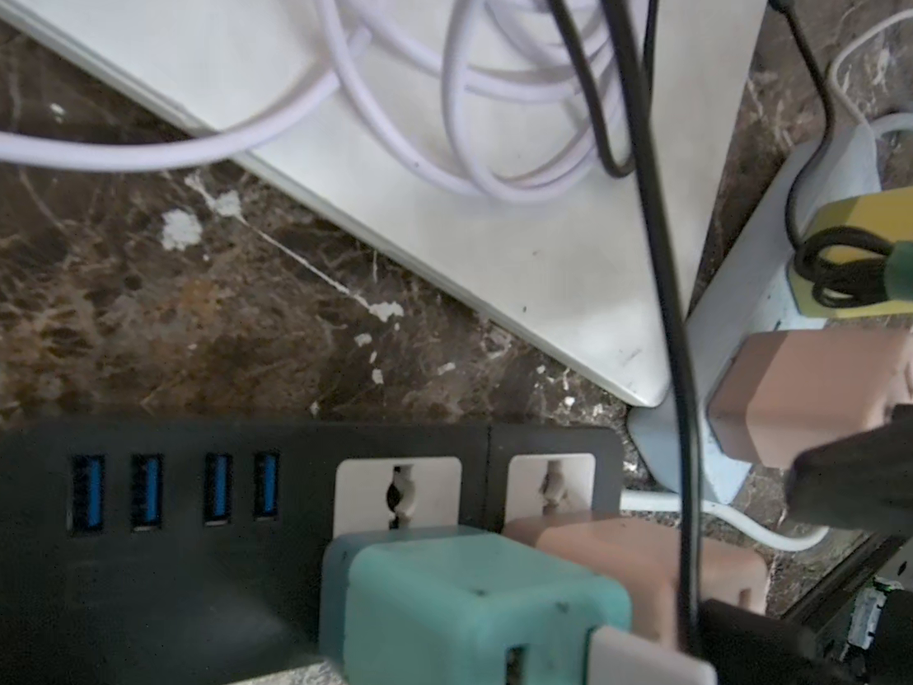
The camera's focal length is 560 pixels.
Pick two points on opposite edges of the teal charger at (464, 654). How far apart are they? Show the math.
Physical size ≈ 4.9 cm
Endpoints: (320, 620), (585, 683)
Apparent size = √((585 - 320)² + (683 - 620)²) = 272 px
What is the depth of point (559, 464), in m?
0.15
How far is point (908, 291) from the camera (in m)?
0.17
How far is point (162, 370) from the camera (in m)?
0.12
